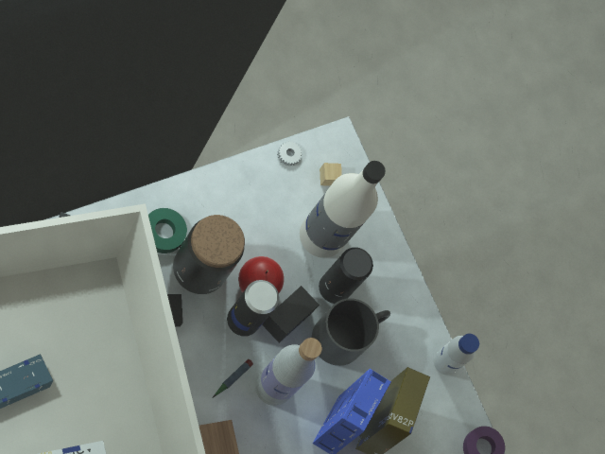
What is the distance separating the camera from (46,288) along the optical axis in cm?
284.6

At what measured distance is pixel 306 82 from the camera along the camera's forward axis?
413.4cm

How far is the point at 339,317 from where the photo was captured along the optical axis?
2.949 m

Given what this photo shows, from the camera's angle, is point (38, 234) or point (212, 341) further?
point (212, 341)

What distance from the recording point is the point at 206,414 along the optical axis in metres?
2.847

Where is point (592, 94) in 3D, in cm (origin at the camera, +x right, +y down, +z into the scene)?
(67.1, -30.7, 431.0)

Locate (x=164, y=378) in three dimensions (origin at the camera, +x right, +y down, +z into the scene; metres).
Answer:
(-0.202, 0.222, 2.719)

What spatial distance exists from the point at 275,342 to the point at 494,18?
162.2 centimetres

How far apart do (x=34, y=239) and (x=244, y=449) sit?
46.4cm

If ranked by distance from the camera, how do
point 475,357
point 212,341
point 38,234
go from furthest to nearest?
point 475,357
point 212,341
point 38,234

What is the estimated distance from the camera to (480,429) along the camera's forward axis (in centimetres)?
293.1

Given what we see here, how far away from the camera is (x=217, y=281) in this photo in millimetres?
2847

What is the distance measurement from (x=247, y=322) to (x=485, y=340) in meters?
1.306

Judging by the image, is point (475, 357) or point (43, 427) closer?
point (43, 427)

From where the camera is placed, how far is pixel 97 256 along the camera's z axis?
9.385 feet

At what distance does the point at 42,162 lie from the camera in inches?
135.89

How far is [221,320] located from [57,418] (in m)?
0.303

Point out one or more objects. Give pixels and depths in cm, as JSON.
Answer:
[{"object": "bottle", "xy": [287, 372], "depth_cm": 273.8}]
